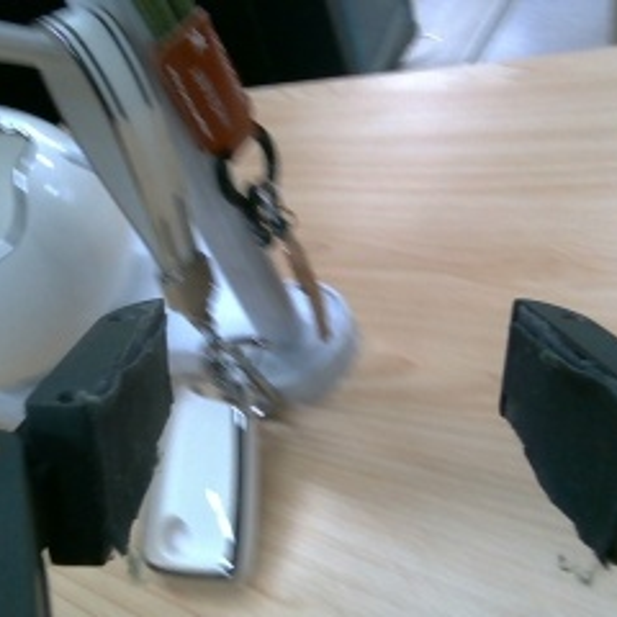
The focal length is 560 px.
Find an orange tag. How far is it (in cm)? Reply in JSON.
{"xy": [199, 78], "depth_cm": 14.9}
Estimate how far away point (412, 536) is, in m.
0.172
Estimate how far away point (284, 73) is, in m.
1.445
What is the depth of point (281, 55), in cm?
141.3
